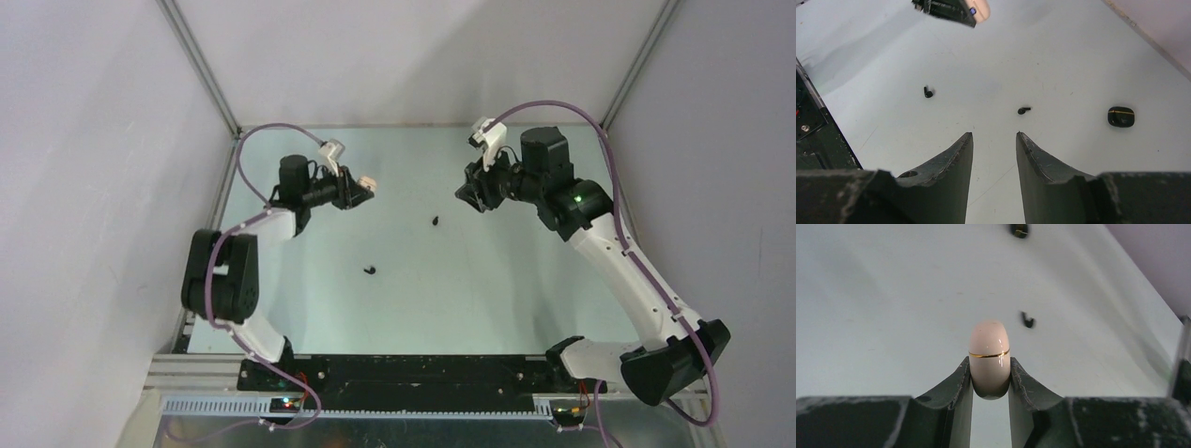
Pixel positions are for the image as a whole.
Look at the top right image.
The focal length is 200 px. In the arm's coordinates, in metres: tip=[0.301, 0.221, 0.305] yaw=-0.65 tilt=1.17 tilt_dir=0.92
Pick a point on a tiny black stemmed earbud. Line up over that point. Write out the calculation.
Tiny black stemmed earbud: pixel (1024, 110)
Going straight down, the gripper lands at: (996, 158)
Gap right in the picture ≈ 0.062 m
Gap up in the picture ≈ 0.102 m
Picture right, in the arm's axes = (cos(yaw), sin(yaw)) = (cos(-0.65), sin(-0.65)) = (0.796, -0.605)
Picture up, in the arm's axes = (-sin(yaw), cos(yaw)) = (0.605, 0.796)
Move = gap right · picture right + gap up · picture up = 0.062 · (0.796, -0.605) + 0.102 · (0.605, 0.796) = (0.111, 0.044) m
New position = tip + move = (0.301, 0.221) + (0.111, 0.044) = (0.412, 0.265) m
Distance to move = √(0.111² + 0.044²) = 0.119 m
Lined up before the move (within 0.02 m)? 0.119 ≥ 0.02, so no
